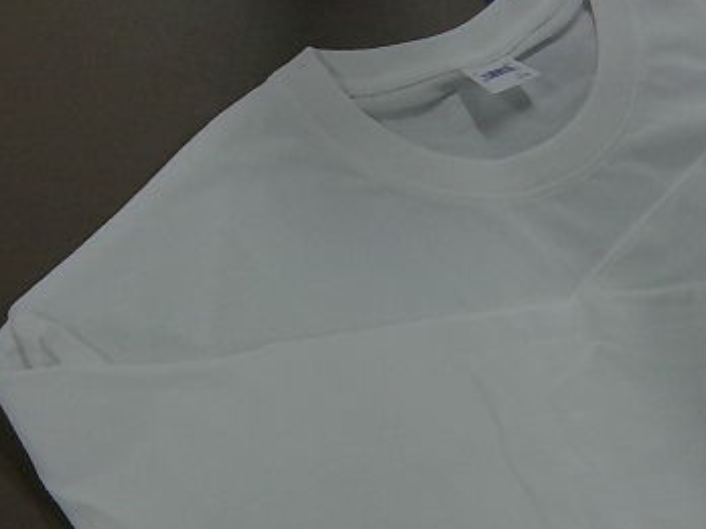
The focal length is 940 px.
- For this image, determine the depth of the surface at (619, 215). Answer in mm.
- ~430 millimeters
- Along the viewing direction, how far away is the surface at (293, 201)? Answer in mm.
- ~410 millimeters
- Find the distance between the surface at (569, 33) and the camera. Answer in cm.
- ~47.6 centimeters
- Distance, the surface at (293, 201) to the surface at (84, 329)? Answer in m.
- ~0.103 meters
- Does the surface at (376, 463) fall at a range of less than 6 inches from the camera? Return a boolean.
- false
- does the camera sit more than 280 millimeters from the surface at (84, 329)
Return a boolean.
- true
